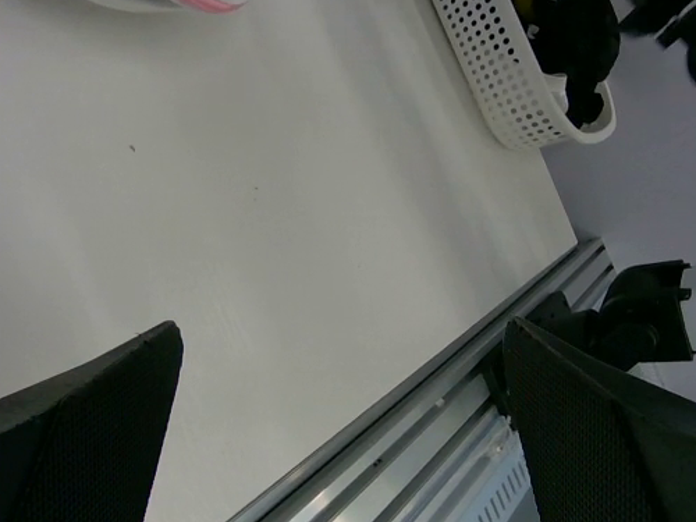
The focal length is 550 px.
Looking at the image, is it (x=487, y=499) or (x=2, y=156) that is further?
(x=487, y=499)

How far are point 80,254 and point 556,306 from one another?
1.586ft

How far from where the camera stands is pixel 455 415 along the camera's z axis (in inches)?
17.40

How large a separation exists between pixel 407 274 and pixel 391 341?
0.062 m

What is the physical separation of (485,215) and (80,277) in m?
0.410

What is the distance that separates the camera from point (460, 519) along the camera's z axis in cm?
40.6

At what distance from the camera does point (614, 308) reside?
46.0 cm

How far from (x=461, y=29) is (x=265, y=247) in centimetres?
37.3

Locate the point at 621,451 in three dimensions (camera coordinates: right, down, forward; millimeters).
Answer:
(43, 30, 85)

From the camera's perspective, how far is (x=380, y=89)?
19.48 inches

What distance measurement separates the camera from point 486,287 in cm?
52.9

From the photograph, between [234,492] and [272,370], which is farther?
[272,370]

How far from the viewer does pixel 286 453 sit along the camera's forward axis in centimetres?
32.1

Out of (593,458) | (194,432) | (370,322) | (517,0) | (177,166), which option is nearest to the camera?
(593,458)

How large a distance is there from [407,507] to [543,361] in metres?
0.297

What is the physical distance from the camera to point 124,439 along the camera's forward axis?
110 millimetres

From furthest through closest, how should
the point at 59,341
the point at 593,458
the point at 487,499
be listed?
the point at 487,499 > the point at 59,341 > the point at 593,458

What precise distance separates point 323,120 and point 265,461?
25.6cm

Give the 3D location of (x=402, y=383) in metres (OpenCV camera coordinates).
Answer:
(0.041, 0.092, 0.410)

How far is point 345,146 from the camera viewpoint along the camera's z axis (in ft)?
1.438

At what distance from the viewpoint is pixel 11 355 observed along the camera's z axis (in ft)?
0.775

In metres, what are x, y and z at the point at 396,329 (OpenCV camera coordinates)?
(0.037, 0.053, 0.420)

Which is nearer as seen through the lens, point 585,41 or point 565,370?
point 565,370
